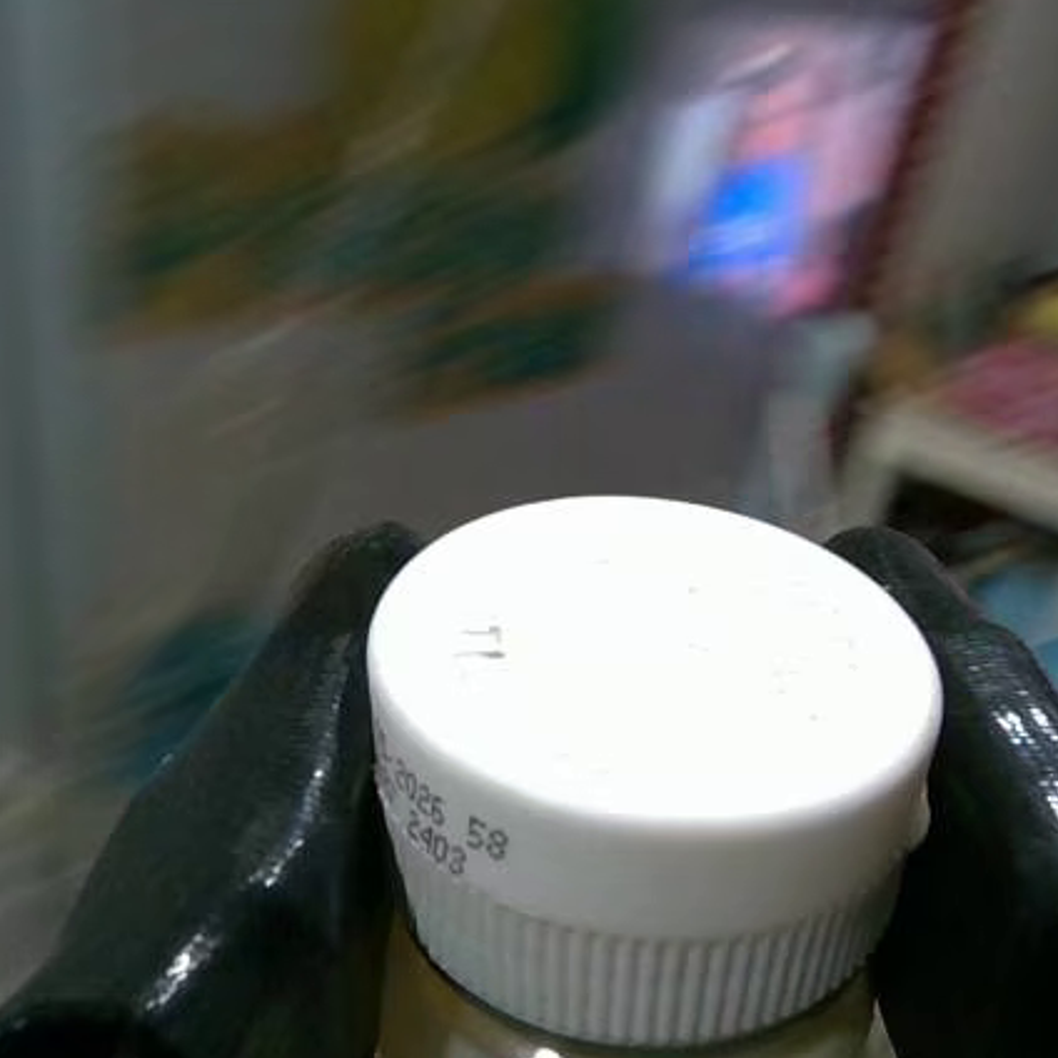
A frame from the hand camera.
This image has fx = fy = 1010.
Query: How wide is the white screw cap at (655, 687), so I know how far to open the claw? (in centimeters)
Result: Roughly 3.3 cm.
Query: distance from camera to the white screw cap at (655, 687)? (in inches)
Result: About 2.4 in.
